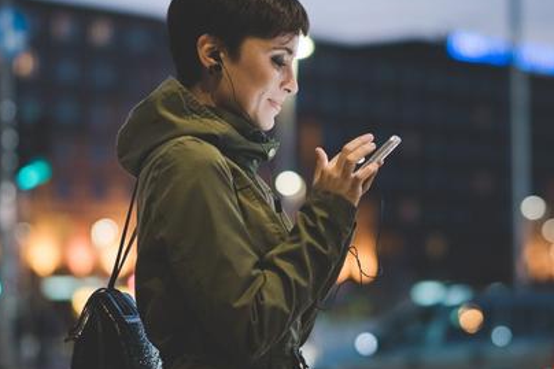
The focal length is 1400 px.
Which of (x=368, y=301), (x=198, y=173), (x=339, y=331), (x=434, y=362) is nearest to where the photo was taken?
(x=198, y=173)

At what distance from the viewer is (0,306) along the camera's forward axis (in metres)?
19.6

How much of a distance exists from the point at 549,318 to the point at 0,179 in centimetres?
779

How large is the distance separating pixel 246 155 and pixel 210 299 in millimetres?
323

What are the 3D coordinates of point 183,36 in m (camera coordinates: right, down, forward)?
(-0.18, -0.28, 2.66)

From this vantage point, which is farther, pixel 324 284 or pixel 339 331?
pixel 339 331

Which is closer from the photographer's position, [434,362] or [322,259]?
[322,259]

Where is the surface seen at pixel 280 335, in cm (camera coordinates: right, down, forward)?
(1, 25, 234)

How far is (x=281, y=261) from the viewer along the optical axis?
2381 mm

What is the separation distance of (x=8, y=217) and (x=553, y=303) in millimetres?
7763

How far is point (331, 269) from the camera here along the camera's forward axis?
2.40 m

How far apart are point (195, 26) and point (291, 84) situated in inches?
8.2

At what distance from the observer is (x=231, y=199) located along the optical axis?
2390 millimetres

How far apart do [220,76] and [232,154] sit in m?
0.18

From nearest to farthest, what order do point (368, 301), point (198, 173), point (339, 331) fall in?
point (198, 173) → point (339, 331) → point (368, 301)

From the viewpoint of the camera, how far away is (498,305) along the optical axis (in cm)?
1830

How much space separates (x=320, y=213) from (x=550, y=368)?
50.9 feet

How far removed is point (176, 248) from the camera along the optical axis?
2.37 m

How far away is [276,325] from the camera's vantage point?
2.33 meters

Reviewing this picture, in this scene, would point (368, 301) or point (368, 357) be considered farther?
point (368, 301)

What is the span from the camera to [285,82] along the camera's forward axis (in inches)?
103

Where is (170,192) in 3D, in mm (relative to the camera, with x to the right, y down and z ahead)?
(-180, 14, 2384)

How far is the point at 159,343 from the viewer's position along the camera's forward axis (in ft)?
8.09
